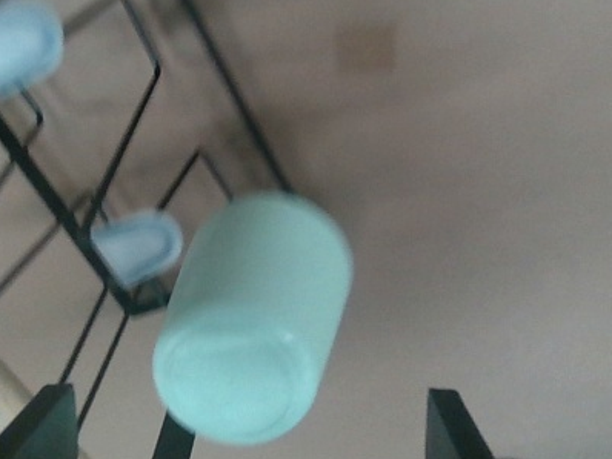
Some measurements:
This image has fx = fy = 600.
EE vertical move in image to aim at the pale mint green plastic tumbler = up
